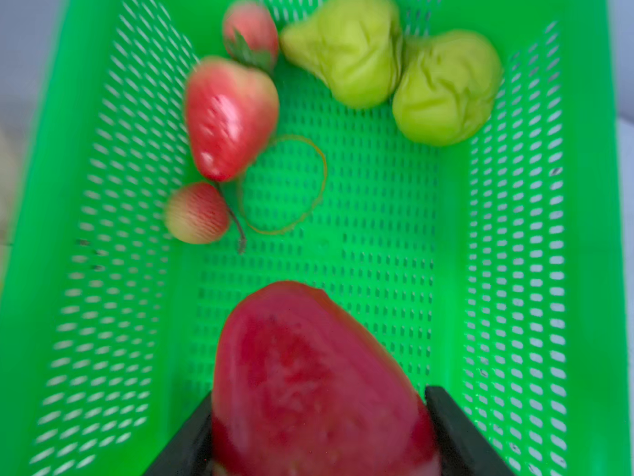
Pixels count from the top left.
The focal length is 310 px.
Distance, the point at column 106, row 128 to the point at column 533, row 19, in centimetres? 24.4
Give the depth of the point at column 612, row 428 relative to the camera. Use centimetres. 12.9
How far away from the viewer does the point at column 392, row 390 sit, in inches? 3.0
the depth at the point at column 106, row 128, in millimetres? 156
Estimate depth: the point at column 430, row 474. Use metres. 0.072
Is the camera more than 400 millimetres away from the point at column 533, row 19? No.
